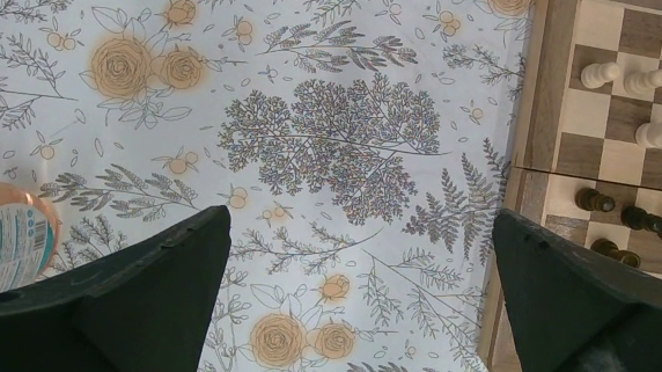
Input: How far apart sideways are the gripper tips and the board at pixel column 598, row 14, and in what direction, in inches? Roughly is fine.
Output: Right: 6 in
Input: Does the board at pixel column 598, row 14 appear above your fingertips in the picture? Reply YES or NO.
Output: YES
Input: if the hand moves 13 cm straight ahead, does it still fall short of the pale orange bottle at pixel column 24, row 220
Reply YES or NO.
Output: NO
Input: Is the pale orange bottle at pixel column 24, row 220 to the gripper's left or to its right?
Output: Left
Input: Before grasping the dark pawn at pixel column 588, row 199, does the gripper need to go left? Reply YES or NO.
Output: NO
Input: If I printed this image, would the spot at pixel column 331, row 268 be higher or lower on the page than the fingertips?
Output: Lower
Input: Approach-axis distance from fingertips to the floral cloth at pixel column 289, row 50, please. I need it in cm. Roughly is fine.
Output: 18 cm
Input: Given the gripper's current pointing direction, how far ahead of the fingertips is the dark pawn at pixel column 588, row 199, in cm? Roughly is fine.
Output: 9 cm
